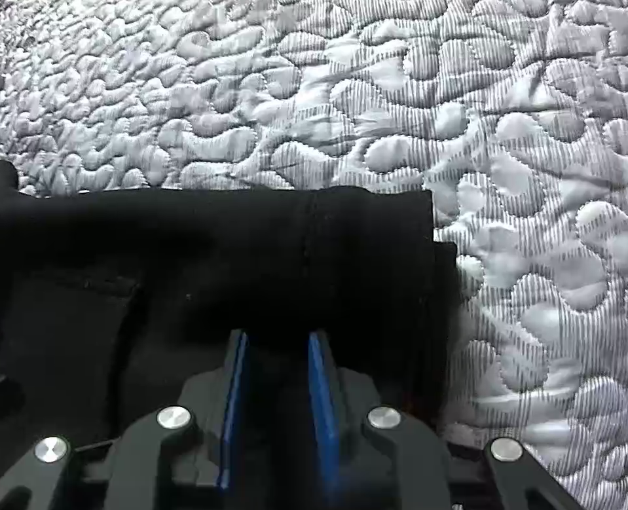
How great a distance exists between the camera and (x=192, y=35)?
0.224m

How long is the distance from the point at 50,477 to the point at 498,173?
169mm

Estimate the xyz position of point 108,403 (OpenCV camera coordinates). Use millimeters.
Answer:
(-81, 61, 139)

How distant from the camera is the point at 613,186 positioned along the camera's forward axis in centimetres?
12.6

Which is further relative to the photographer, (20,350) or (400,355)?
(20,350)

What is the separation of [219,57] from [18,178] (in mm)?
178

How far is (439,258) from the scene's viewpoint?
0.478 feet

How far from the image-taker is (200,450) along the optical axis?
71 mm

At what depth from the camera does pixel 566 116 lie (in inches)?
5.36

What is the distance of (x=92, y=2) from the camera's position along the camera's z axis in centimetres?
30.7

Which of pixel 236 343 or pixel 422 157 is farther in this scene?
pixel 422 157

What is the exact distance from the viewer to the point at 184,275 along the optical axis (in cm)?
13.8

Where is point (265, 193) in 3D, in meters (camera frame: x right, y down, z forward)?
(-0.016, -0.020, 0.132)

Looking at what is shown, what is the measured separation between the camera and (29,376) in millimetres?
160

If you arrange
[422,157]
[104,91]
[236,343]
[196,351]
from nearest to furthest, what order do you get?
[236,343] → [196,351] → [422,157] → [104,91]

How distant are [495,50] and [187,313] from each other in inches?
6.72

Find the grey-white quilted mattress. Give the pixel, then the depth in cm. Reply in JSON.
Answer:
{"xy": [538, 77], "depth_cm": 14.2}

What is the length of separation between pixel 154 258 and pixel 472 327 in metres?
0.123
